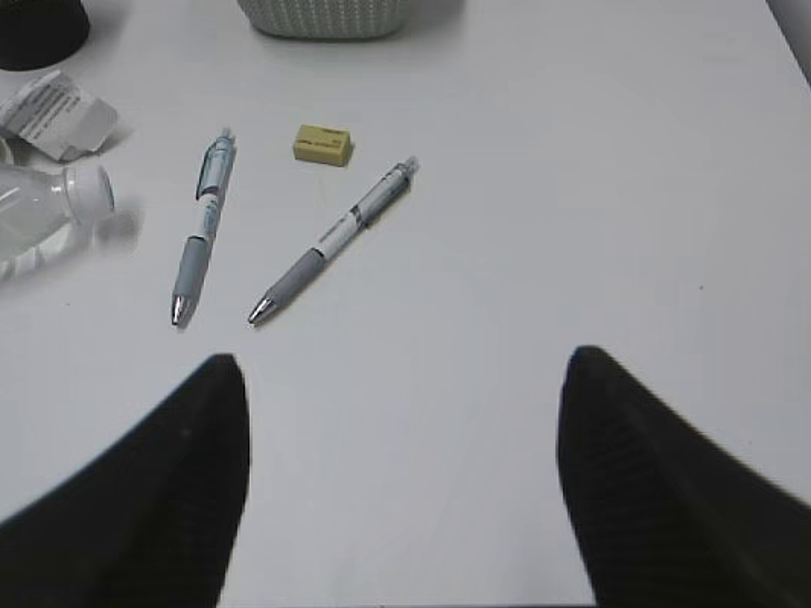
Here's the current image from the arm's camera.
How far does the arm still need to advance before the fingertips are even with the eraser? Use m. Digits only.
0.349
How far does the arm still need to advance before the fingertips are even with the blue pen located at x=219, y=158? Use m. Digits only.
0.344
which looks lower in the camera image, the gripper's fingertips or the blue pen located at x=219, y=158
the gripper's fingertips
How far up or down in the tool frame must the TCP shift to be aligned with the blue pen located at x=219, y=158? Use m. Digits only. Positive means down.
0.064
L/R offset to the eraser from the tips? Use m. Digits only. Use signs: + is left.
0.046
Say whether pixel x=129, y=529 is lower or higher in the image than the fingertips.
lower
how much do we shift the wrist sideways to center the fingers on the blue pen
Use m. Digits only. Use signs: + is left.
0.108
